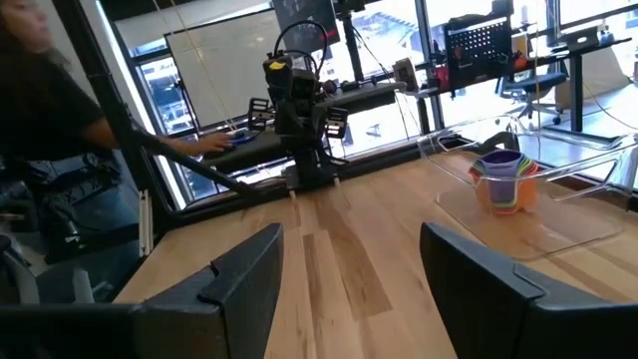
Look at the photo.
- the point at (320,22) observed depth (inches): 49
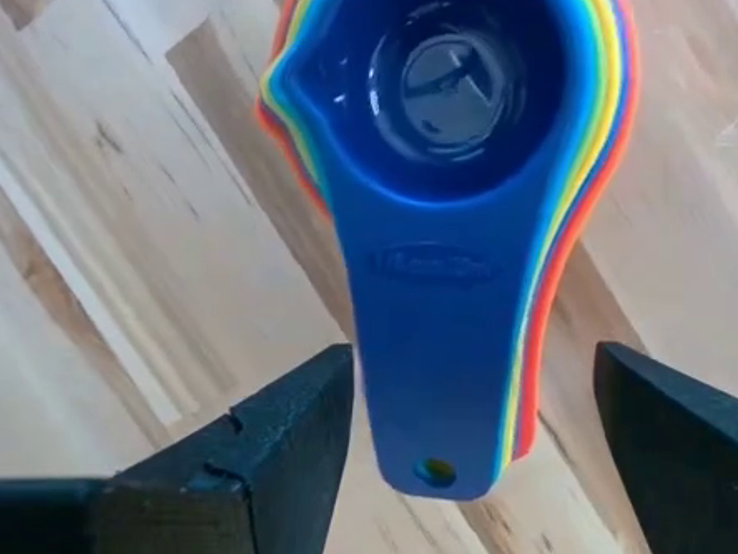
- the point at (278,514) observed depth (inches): 3
